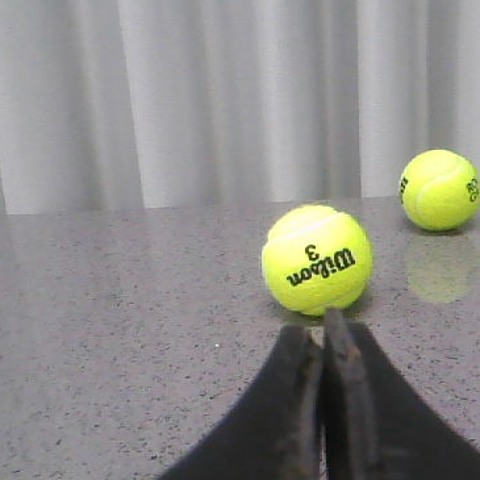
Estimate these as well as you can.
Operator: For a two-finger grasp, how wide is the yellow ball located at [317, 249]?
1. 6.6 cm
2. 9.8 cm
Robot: 1.
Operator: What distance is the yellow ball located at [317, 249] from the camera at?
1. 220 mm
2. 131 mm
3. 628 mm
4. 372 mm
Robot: 4.
